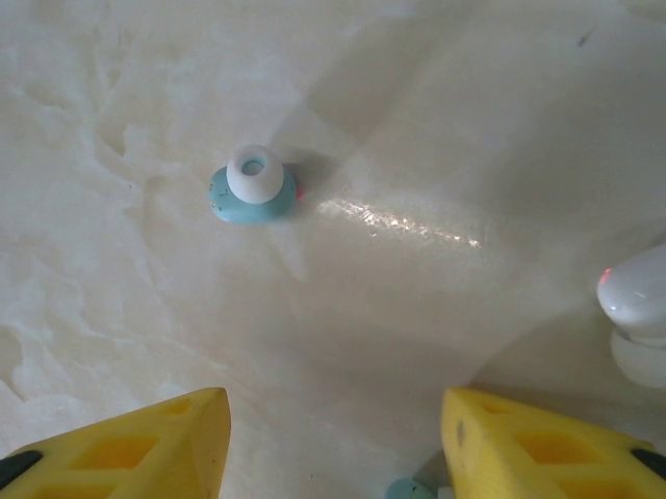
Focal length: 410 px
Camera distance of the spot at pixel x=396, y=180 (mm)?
Approximately 93 millimetres.
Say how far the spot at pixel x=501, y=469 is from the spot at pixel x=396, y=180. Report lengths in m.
Roughly 0.059 metres in a straight line.
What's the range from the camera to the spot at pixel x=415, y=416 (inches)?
3.8 inches.
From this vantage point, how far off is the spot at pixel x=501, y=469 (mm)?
Depth: 63 millimetres.
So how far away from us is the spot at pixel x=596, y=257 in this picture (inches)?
The camera is 3.1 inches from the spot at pixel x=596, y=257.
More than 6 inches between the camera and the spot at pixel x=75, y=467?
no
